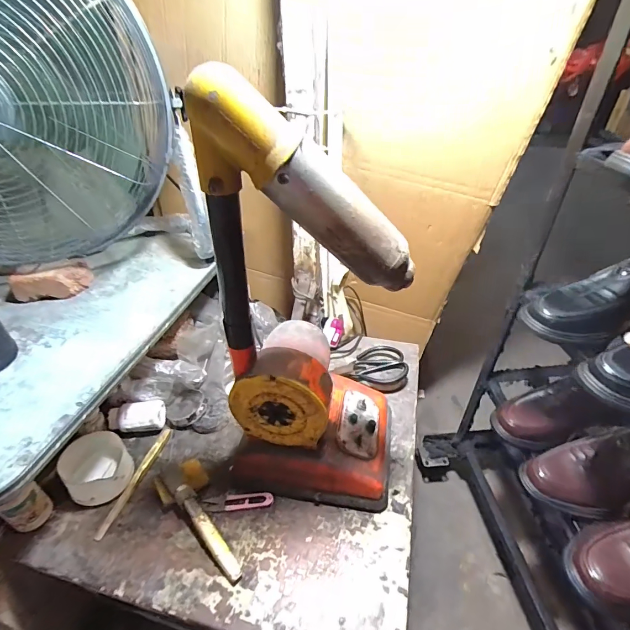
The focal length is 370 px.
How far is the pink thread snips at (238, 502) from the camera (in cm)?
55.8
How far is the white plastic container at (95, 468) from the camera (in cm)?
57.2
